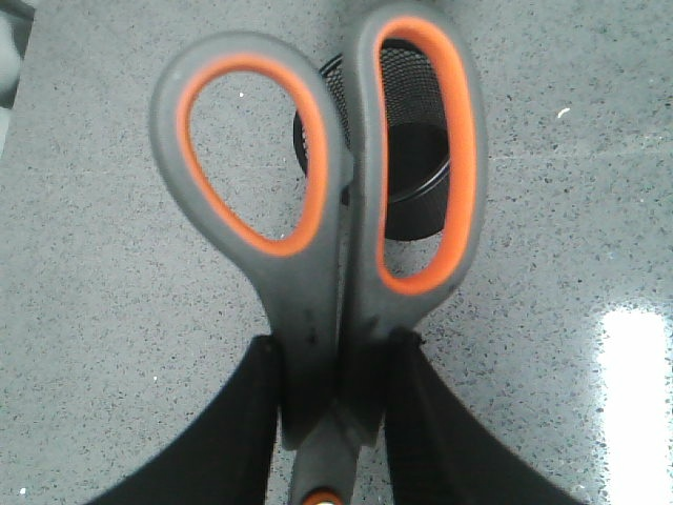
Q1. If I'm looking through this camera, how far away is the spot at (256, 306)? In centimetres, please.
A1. Depth: 35.8 cm.

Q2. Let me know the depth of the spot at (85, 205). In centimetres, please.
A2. The camera is 42.2 cm from the spot at (85, 205).

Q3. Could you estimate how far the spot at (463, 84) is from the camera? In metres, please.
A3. Looks like 0.124 m.

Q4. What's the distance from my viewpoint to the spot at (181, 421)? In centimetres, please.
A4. Somewhere near 35.4 cm.

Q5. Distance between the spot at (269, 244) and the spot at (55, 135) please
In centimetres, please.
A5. Best guess: 41.4 cm.

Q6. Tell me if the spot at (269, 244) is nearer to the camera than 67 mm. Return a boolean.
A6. False

